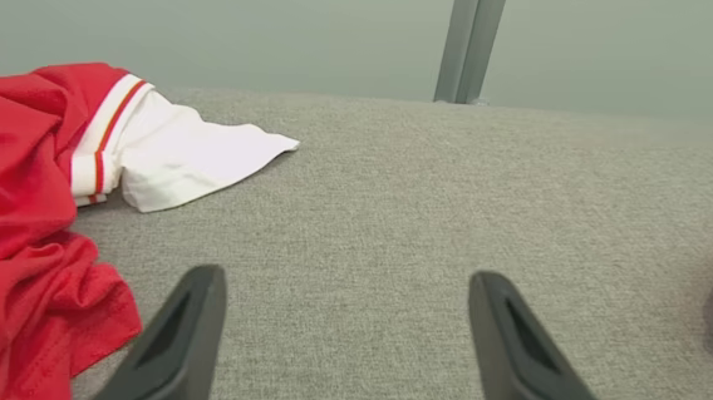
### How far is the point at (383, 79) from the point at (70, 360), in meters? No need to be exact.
around 0.64 metres

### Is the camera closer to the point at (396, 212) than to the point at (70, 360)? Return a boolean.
false

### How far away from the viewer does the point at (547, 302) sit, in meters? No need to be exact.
around 0.28 metres

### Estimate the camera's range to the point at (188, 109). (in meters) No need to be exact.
around 0.39 metres

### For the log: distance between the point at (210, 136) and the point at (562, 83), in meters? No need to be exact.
around 0.63 metres

